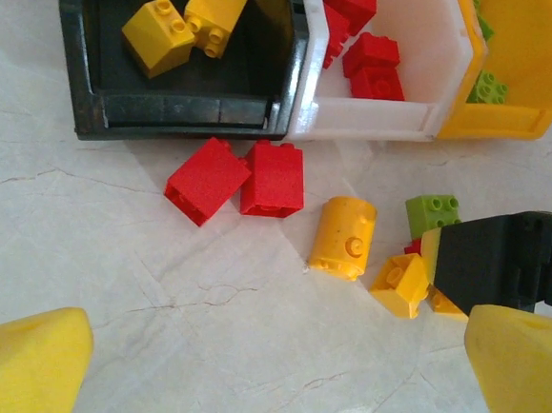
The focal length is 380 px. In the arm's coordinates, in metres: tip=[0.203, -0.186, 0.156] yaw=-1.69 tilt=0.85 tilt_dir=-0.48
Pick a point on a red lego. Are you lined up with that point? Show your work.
Red lego: at (370, 51)
Spot straight below the gripper: (186, 319)
Gap right in the picture ≈ 0.114 m
Gap up in the picture ≈ 0.188 m
Picture right, in the arm's axes = (cos(yaw), sin(yaw)) = (cos(-1.69), sin(-1.69)) = (-0.119, -0.993)
Picture up, in the arm's axes = (-sin(yaw), cos(yaw)) = (0.993, -0.119)
Move = gap right × picture right + gap up × picture up = 0.114 × (-0.119, -0.993) + 0.188 × (0.993, -0.119) = (0.173, -0.136) m
Target = tip + move = (0.203, -0.186) + (0.173, -0.136) = (0.376, -0.322) m
Length of the move = √(0.173² + (-0.136)²) = 0.220 m
Lined up (within 0.02 m)? 0.220 ≥ 0.02, so no
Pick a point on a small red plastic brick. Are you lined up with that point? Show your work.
Small red plastic brick: at (214, 174)
Spot straight below the gripper: (186, 319)
Gap right in the picture ≈ 0.005 m
Gap up in the picture ≈ 0.078 m
Picture right, in the arm's axes = (cos(yaw), sin(yaw)) = (cos(-1.69), sin(-1.69)) = (-0.119, -0.993)
Picture up, in the arm's axes = (-sin(yaw), cos(yaw)) = (0.993, -0.119)
Move = gap right × picture right + gap up × picture up = 0.005 × (-0.119, -0.993) + 0.078 × (0.993, -0.119) = (0.077, -0.014) m
Target = tip + move = (0.203, -0.186) + (0.077, -0.014) = (0.280, -0.200) m
Length of the move = √(0.077² + (-0.014)²) = 0.078 m
Lined up (within 0.02 m)? 0.078 ≥ 0.02, so no
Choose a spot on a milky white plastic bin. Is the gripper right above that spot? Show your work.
Milky white plastic bin: at (419, 13)
Spot straight below the gripper: (186, 319)
Gap right in the picture ≈ 0.145 m
Gap up in the picture ≈ 0.215 m
Picture right, in the arm's axes = (cos(yaw), sin(yaw)) = (cos(-1.69), sin(-1.69)) = (-0.119, -0.993)
Picture up, in the arm's axes = (-sin(yaw), cos(yaw)) = (0.993, -0.119)
Move = gap right × picture right + gap up × picture up = 0.145 × (-0.119, -0.993) + 0.215 × (0.993, -0.119) = (0.196, -0.170) m
Target = tip + move = (0.203, -0.186) + (0.196, -0.170) = (0.399, -0.356) m
Length of the move = √(0.196² + (-0.170)²) = 0.259 m
Lined up (within 0.02 m)? 0.259 ≥ 0.02, so no
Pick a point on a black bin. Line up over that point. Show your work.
Black bin: at (228, 82)
Spot straight below the gripper: (186, 319)
Gap right in the picture ≈ 0.016 m
Gap up in the picture ≈ 0.159 m
Picture right, in the arm's axes = (cos(yaw), sin(yaw)) = (cos(-1.69), sin(-1.69)) = (-0.119, -0.993)
Picture up, in the arm's axes = (-sin(yaw), cos(yaw)) = (0.993, -0.119)
Move = gap right × picture right + gap up × picture up = 0.016 × (-0.119, -0.993) + 0.159 × (0.993, -0.119) = (0.156, -0.035) m
Target = tip + move = (0.203, -0.186) + (0.156, -0.035) = (0.359, -0.221) m
Length of the move = √(0.156² + (-0.035)²) = 0.160 m
Lined up already (within 0.02 m)? 0.160 ≥ 0.02, so no
